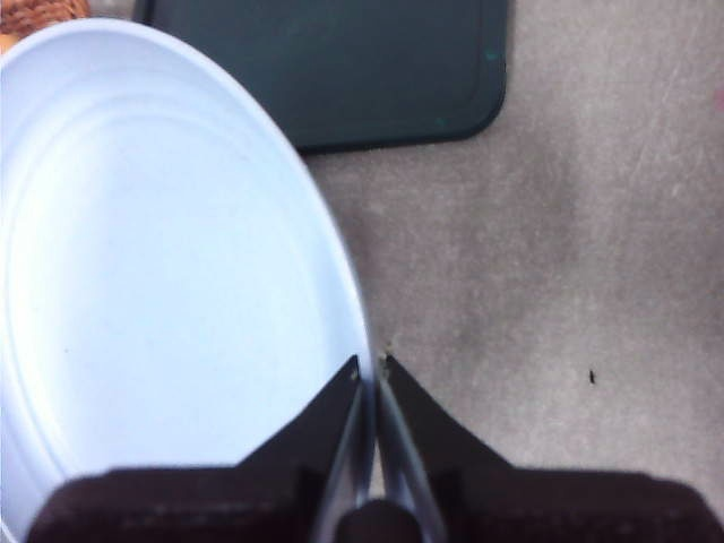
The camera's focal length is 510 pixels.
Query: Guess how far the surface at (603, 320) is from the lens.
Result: 224 mm.
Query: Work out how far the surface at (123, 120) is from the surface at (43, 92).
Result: 27 mm.
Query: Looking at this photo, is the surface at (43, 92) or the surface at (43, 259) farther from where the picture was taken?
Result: The surface at (43, 259).
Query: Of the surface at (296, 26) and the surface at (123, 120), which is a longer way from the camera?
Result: The surface at (296, 26).
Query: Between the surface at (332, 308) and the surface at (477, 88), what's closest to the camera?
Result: The surface at (332, 308).
